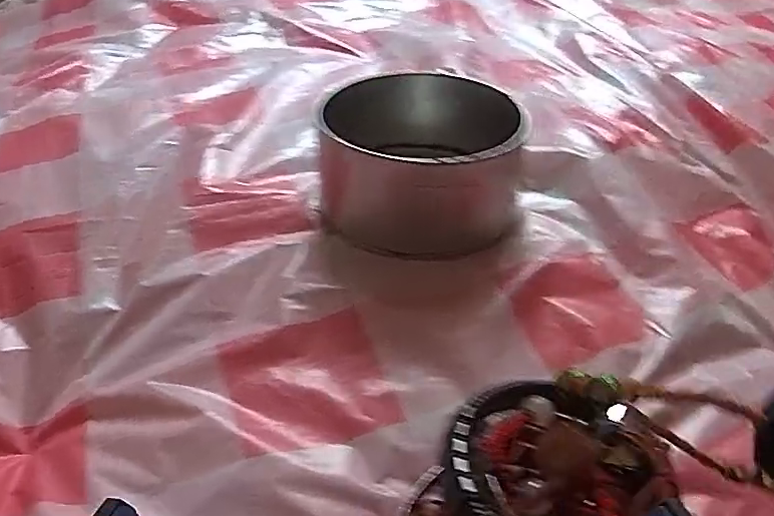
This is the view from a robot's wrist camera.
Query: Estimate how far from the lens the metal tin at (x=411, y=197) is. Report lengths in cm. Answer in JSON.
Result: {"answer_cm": 24.4}
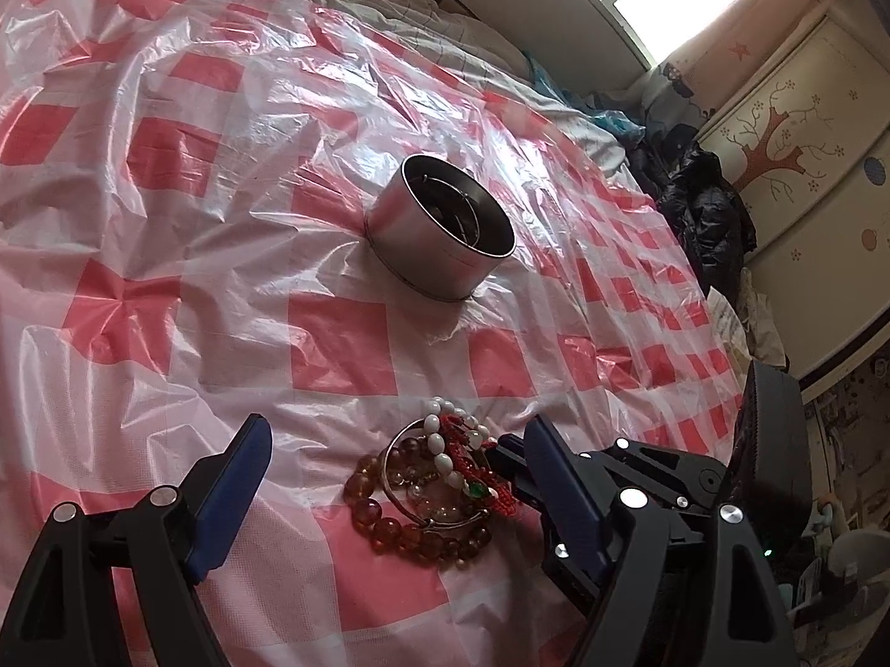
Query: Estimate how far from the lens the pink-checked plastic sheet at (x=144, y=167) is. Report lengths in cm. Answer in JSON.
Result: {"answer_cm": 17.0}
